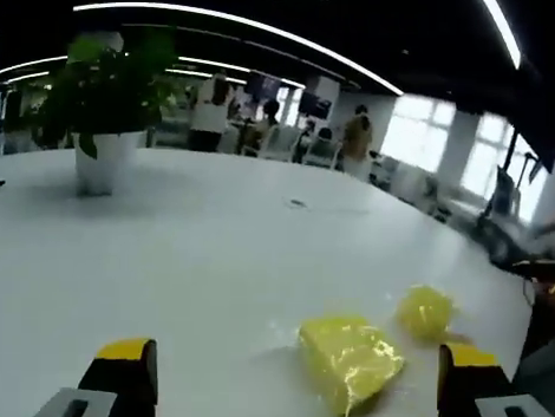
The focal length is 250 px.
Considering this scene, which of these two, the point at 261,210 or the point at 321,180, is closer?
the point at 261,210

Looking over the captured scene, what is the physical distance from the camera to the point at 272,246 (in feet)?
1.317

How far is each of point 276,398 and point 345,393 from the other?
57mm

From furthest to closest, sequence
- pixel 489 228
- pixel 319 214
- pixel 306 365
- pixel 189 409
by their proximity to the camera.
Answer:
pixel 489 228 > pixel 319 214 > pixel 306 365 > pixel 189 409

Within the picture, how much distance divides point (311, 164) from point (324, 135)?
1.475ft

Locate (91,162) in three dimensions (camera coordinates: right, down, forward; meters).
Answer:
(-0.364, -0.097, 0.383)

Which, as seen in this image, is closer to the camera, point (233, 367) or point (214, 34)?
point (233, 367)

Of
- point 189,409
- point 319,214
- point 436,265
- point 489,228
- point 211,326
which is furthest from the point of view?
point 489,228

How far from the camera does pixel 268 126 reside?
108.35 inches

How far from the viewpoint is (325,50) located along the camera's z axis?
3792 millimetres

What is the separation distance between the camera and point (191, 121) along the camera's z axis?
99.43 inches

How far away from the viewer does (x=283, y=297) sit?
0.288 meters

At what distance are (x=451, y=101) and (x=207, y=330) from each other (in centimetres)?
580.8

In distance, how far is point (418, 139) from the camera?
466.1 centimetres

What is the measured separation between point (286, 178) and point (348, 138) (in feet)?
10.401

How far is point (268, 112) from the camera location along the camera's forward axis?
2941mm

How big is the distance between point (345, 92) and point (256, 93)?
4259mm

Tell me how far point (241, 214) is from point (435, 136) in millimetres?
5329

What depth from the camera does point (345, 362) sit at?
163 millimetres

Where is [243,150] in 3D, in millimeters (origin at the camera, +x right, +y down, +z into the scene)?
(-435, -741, 3139)

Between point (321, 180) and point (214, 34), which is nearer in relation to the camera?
point (321, 180)

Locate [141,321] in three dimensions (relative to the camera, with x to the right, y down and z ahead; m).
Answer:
(-0.134, 0.104, 0.197)

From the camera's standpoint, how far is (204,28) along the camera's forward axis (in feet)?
12.697
